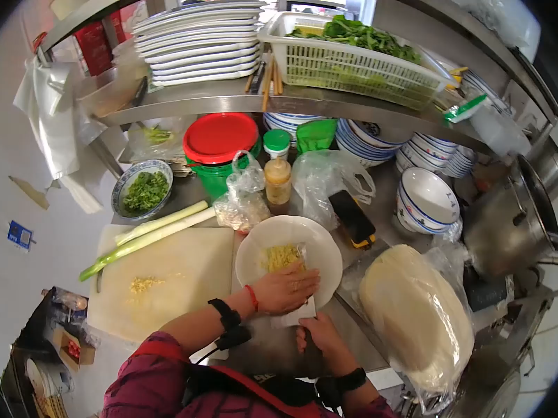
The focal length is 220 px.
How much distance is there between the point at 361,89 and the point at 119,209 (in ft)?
2.20

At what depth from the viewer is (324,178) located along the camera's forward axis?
0.55 metres

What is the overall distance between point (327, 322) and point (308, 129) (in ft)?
1.47

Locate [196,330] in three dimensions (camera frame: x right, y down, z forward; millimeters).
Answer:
(-137, 203, 299)

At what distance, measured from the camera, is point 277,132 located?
544mm

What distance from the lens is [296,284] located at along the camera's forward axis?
38.7 cm

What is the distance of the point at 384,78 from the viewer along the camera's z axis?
308mm

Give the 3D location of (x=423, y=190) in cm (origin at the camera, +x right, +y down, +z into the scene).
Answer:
(41.8, -5.6, 51.9)

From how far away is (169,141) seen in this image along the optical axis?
54.5 centimetres

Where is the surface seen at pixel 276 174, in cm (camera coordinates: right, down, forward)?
(-0.6, -7.2, 44.3)

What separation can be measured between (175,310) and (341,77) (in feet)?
2.04

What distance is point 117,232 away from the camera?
48.8cm

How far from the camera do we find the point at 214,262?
0.49 m

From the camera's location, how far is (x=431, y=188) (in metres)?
0.52

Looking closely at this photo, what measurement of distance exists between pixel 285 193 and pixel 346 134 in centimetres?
25.6

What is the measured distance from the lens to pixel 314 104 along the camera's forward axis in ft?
1.20

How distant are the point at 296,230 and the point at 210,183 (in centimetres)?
25.8

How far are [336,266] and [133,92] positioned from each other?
23.86 inches
